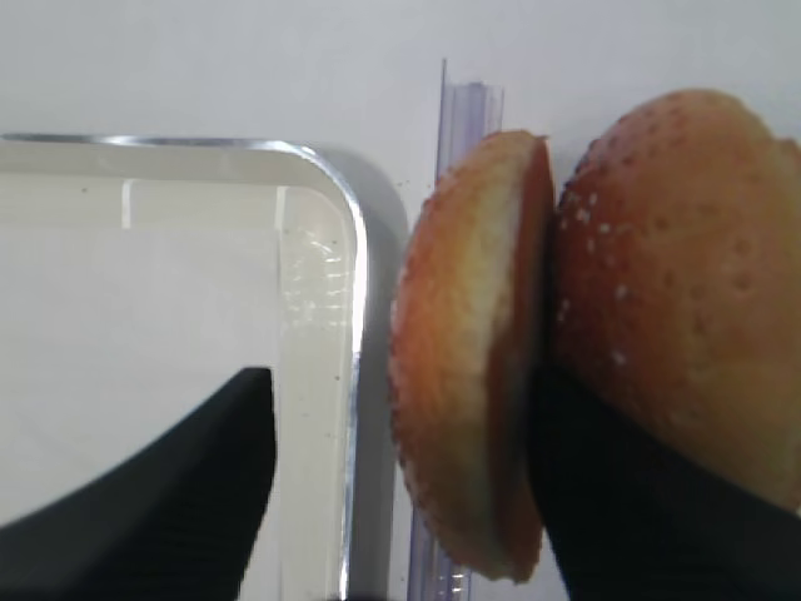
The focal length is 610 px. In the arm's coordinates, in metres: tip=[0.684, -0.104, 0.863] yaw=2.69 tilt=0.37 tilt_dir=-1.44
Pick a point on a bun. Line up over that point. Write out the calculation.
Bun: pixel (466, 309)
Spot straight below the gripper: (401, 406)
Gap right in the image ≈ 0.015 m
Gap up in the image ≈ 0.023 m
Image right, in the arm's axes = (cos(yaw), sin(yaw)) = (cos(2.69), sin(2.69)) = (-0.900, 0.436)
Image up, in the arm's axes = (-sin(yaw), cos(yaw)) = (-0.436, -0.900)
Move = gap right × image right + gap up × image up = 0.015 × (-0.900, 0.436) + 0.023 × (-0.436, -0.900) = (-0.024, -0.014) m
Target = tip + move = (0.684, -0.104) + (-0.024, -0.014) = (0.660, -0.118) m
Length of the move = √((-0.024)² + (-0.014)²) = 0.028 m
Lined up to begin with (within 0.02 m)? 0.028 ≥ 0.02, so no
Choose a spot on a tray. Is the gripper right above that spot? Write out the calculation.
Tray: pixel (168, 266)
Spot straight below the gripper: (401, 406)
Gap right in the image ≈ -0.096 m
Gap up in the image ≈ 0.024 m
Image right, in the arm's axes = (cos(yaw), sin(yaw)) = (cos(2.69), sin(2.69)) = (-0.900, 0.436)
Image up, in the arm's axes = (-sin(yaw), cos(yaw)) = (-0.436, -0.900)
Move = gap right × image right + gap up × image up = -0.096 × (-0.900, 0.436) + 0.024 × (-0.436, -0.900) = (0.076, -0.063) m
Target = tip + move = (0.684, -0.104) + (0.076, -0.063) = (0.760, -0.167) m
Length of the move = √(0.076² + (-0.063)²) = 0.099 m
Lined up (within 0.02 m)? 0.099 ≥ 0.02, so no
